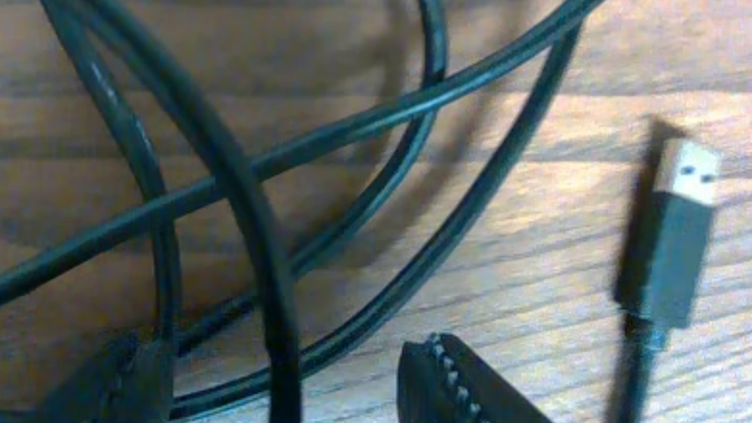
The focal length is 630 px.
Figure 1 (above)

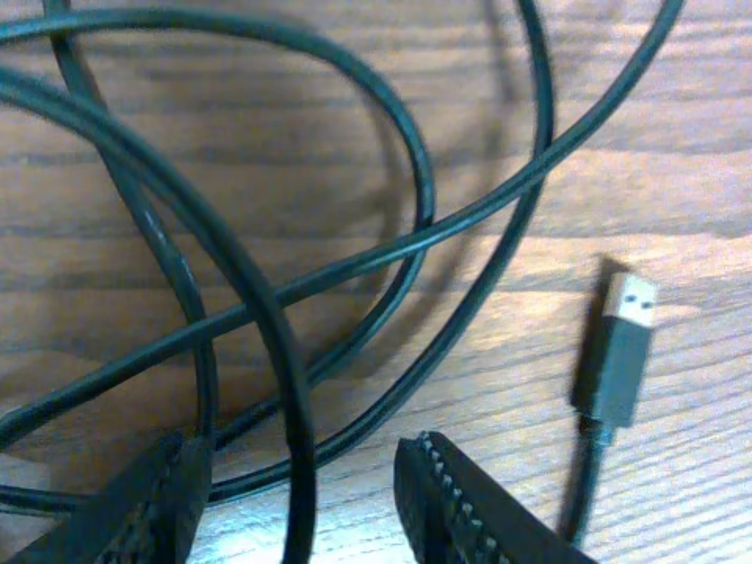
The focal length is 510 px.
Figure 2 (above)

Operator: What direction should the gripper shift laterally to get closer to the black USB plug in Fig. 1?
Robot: right
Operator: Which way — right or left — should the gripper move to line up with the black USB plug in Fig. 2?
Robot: right
